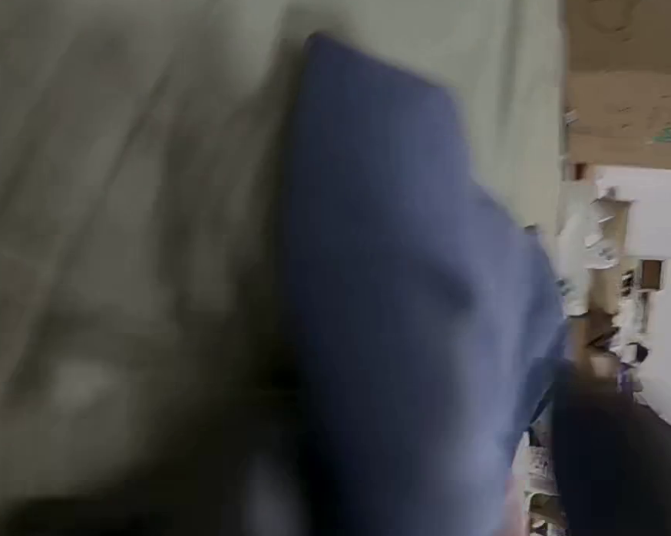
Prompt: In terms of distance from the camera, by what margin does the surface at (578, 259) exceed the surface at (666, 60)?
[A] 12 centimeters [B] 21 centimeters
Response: B

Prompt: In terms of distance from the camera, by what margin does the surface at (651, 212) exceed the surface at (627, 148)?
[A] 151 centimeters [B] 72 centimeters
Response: A

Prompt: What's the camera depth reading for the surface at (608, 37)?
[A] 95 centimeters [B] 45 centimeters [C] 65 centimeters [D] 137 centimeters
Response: C

